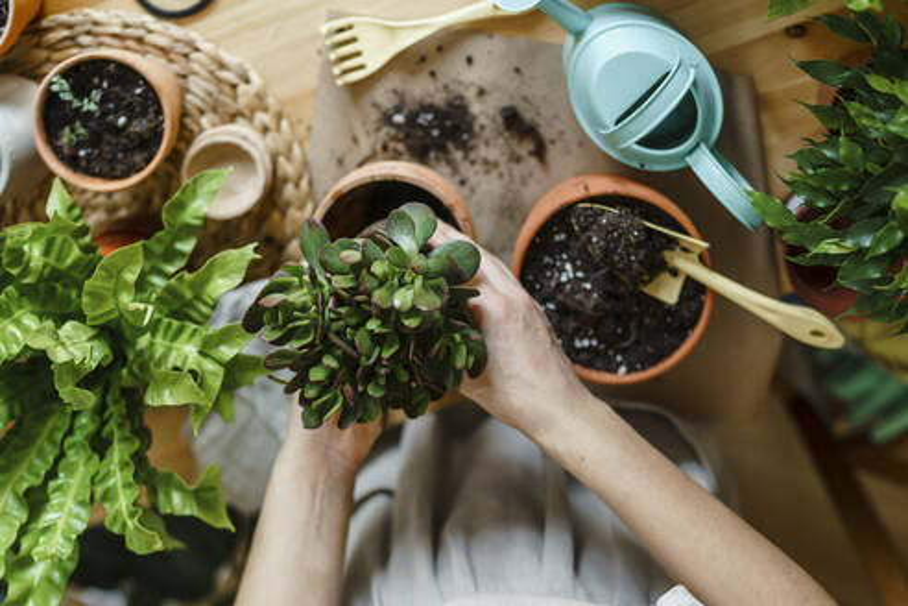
will need to grip the terracotta pot at <628, 191>, how wide is it
(in centimeters) Round it.

17 cm

Give your best guess for how wide the jade plant at <371, 320> is. (in centimeters) Round it.

16 cm

Estimate the camera's range to the jade plant at <371, 320>. (in centimeters) Round it.

65 cm

Let's figure out how wide the pot filled with soil at <609, 278> is. (in centimeters) Round it.

18 cm

